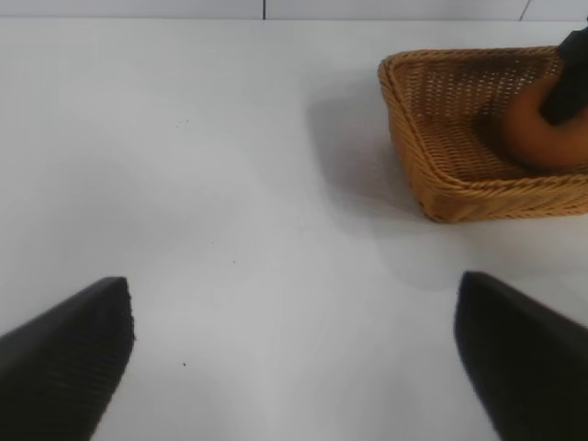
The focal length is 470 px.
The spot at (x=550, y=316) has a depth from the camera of 9.5 cm.
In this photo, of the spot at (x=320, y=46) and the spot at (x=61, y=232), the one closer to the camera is the spot at (x=61, y=232).
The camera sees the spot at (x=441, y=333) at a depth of 38.5 cm.
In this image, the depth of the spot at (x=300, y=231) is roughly 44.1 cm.
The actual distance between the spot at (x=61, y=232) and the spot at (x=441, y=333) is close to 33.6 cm.
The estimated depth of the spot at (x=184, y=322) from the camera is 37.5 cm.
